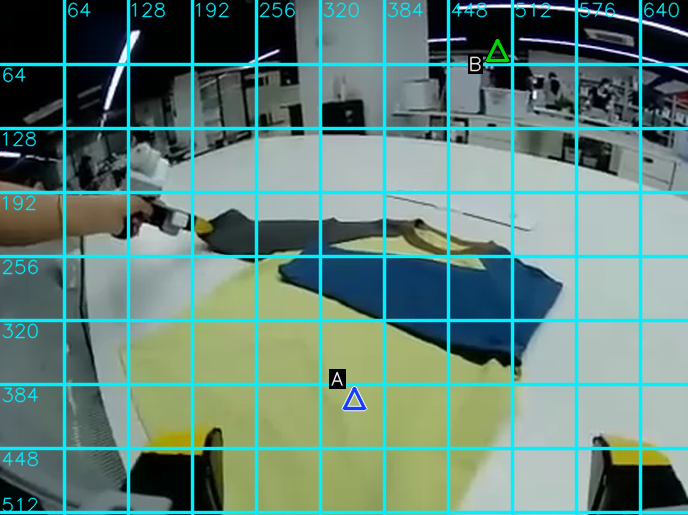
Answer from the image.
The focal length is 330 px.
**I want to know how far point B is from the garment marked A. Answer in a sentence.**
They're about 7.05 m apart.

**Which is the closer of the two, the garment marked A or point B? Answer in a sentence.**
The garment marked A is closest.

